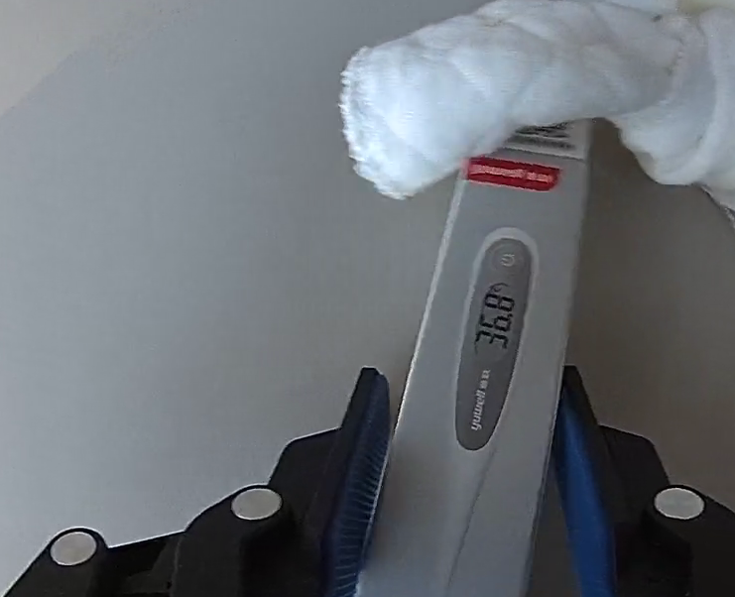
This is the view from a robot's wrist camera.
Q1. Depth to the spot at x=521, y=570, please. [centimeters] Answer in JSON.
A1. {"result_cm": 8.6}

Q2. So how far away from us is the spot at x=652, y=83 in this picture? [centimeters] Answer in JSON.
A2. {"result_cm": 10.8}

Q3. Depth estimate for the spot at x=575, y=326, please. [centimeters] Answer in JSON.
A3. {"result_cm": 13.1}

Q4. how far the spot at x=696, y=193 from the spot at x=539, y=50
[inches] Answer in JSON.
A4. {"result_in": 2.7}

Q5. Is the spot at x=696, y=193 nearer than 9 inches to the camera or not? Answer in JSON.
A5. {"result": true}

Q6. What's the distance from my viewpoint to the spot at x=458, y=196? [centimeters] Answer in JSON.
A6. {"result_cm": 12.3}

